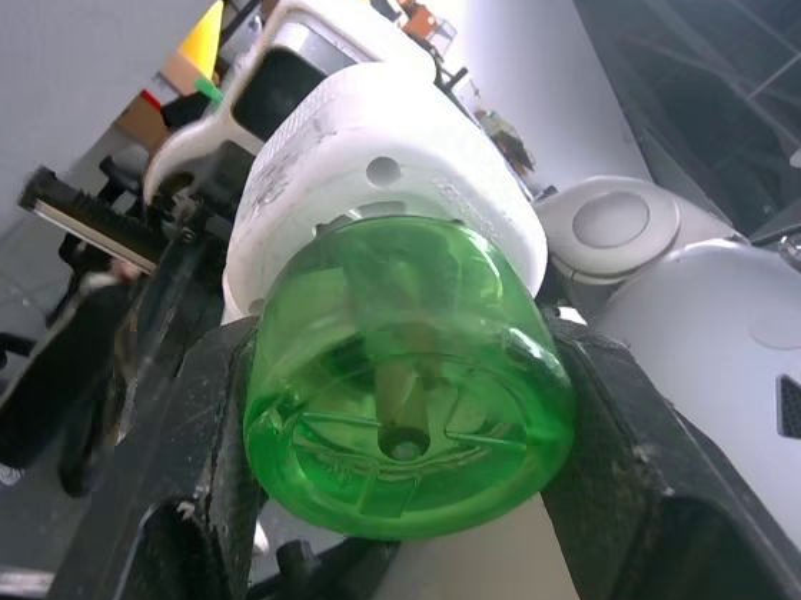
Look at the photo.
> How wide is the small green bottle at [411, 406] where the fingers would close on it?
approx. 39 millimetres
